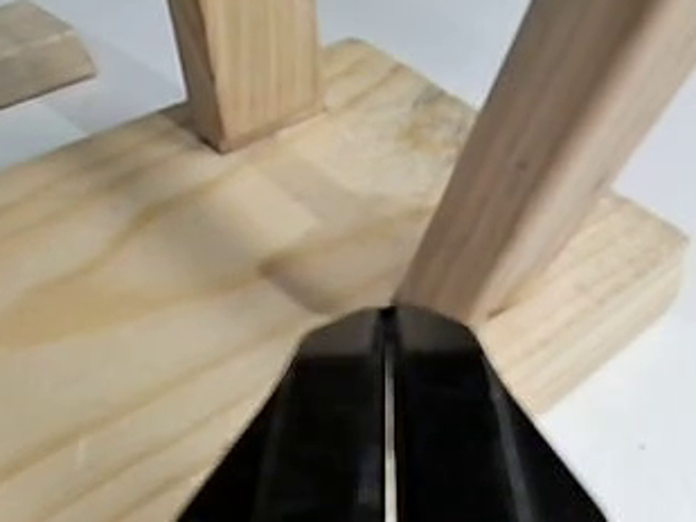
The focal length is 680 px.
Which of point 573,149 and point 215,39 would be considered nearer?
point 573,149

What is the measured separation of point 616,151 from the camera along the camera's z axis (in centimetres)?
11.7

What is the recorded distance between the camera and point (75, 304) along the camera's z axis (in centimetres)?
15.5

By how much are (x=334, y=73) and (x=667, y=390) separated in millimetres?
137

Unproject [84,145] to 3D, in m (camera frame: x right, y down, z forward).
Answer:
(-0.074, -0.032, 0.197)

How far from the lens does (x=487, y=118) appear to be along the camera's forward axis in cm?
11.4

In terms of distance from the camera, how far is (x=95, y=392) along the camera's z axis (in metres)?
0.138

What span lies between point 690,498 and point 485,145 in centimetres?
9.4

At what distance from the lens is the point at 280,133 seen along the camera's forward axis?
201mm

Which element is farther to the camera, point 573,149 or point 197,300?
point 197,300

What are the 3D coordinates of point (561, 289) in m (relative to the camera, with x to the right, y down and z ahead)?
(0.050, 0.007, 0.157)

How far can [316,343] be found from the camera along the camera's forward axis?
0.088 meters

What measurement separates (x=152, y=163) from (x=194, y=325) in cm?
6.2

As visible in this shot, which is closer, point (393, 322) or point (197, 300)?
point (393, 322)

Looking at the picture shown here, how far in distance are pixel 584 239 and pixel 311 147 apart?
0.079 m

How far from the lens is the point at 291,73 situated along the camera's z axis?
0.197 m

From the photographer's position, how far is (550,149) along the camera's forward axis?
107 mm

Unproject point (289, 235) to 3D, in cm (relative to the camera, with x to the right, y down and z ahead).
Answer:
(-1.5, -0.6, 17.1)

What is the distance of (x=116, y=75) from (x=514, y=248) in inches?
8.18

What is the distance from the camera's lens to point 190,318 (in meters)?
0.152

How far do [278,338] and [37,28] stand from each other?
0.597ft
